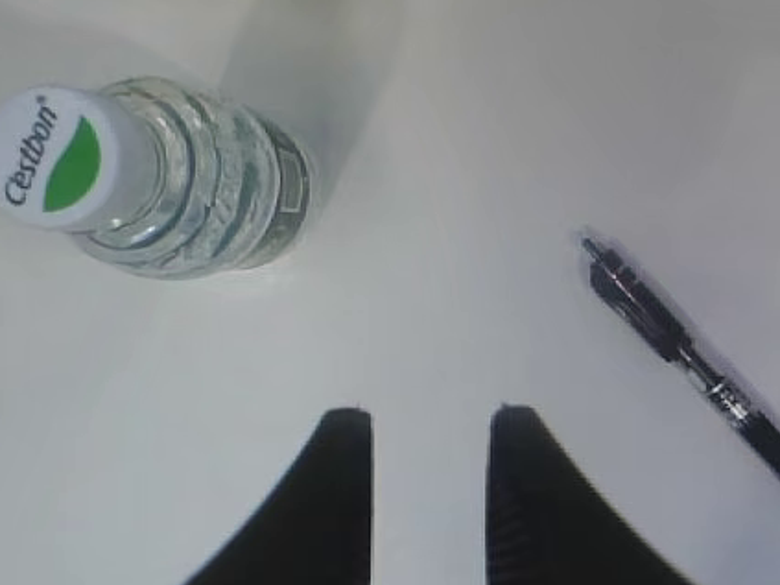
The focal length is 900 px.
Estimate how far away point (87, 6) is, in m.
0.379
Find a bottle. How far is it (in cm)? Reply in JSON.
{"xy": [166, 181], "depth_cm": 21.8}
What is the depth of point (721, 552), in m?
0.360
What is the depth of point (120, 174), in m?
0.197
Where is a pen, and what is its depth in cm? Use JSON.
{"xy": [618, 285], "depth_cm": 35.6}
